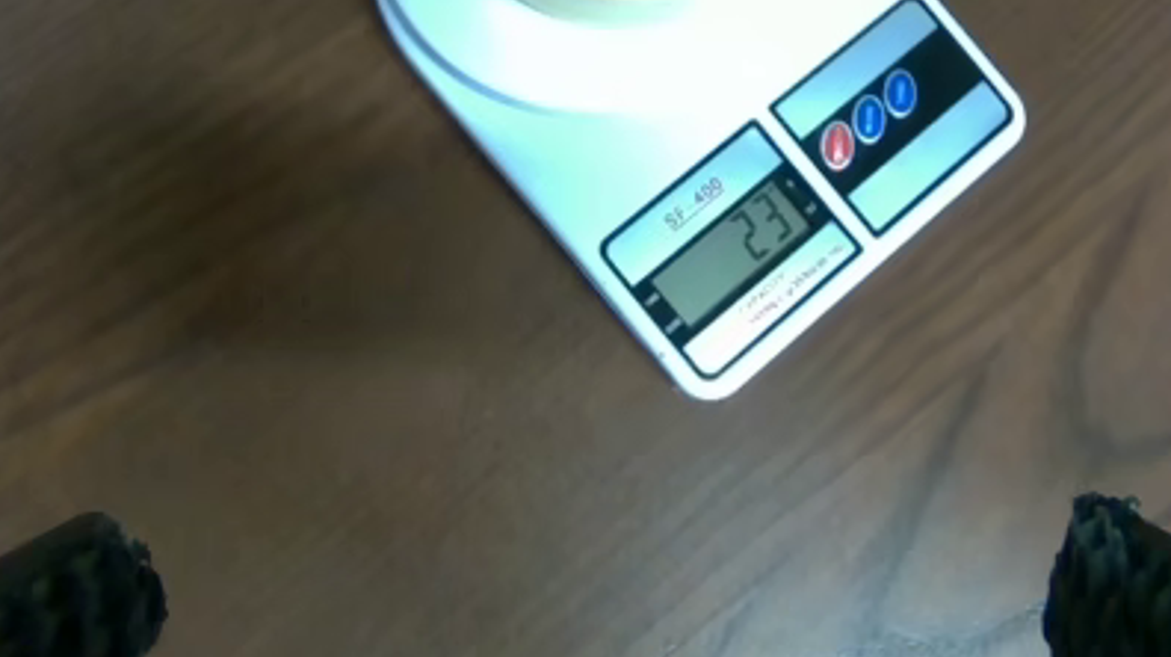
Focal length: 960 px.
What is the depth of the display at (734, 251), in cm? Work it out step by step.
Real size ~ 5.0 cm
Edges: (672, 303), (790, 205)
Size in pixels = sqrt((790 - 672)**2 + (303 - 205)**2) = 153 px
Distance from the camera = focal length * real size / size in pixels = 960 * 5.0 / 153 = 31.4 cm
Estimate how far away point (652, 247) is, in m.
0.30
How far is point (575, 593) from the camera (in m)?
0.29
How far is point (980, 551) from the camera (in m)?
0.30
